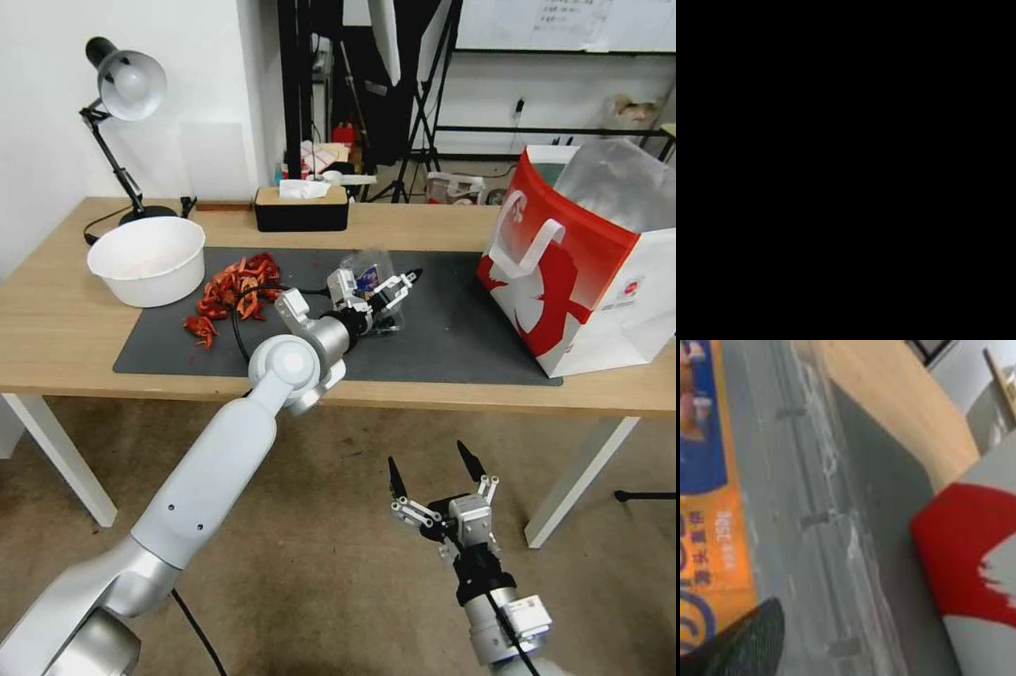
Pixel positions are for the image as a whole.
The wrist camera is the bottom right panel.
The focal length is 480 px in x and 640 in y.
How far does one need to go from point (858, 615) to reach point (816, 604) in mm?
32

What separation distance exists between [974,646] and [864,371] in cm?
24.5

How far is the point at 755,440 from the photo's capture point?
0.925 feet

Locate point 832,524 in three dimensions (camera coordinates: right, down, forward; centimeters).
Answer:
(-0.8, 0.8, 30.0)

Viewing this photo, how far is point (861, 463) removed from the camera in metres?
0.38

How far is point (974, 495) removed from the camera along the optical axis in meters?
0.36

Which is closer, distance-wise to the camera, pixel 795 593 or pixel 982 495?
pixel 795 593

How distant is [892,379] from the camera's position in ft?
1.84

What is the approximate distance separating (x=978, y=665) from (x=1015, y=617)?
1.65 inches

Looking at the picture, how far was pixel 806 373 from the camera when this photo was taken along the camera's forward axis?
37.5cm

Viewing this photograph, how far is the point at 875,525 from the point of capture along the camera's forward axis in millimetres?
348

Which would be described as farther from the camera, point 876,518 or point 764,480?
point 876,518

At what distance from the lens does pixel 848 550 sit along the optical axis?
30.1 cm

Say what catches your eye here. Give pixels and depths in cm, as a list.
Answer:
- lid (794, 493): 28.7 cm

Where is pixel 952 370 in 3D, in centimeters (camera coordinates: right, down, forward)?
(71.0, -69.6, 320.5)

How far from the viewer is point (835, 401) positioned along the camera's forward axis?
0.39 m

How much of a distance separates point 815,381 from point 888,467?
0.277ft
